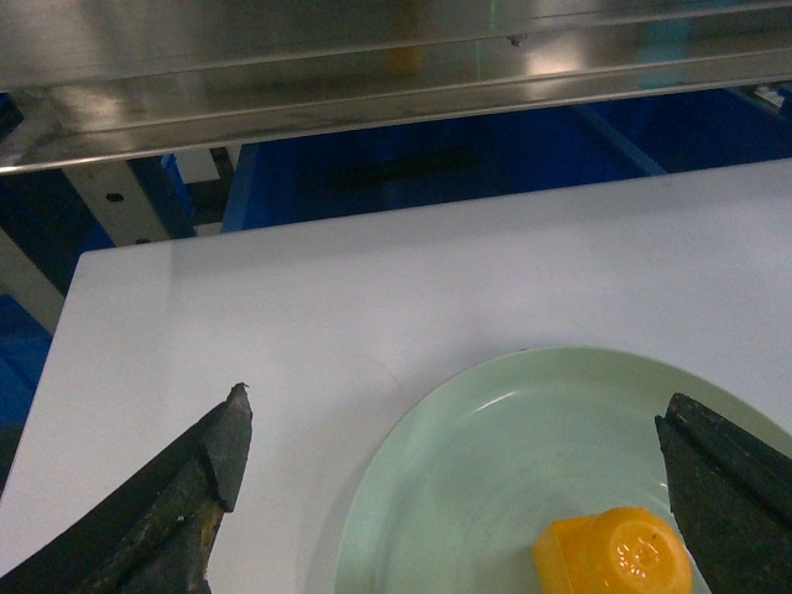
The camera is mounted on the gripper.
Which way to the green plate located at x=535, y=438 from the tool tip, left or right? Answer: right
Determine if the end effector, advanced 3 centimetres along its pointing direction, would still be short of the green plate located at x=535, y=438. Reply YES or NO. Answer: YES
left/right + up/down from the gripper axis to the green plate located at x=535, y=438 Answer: right by 4.3 centimetres; down by 7.6 centimetres
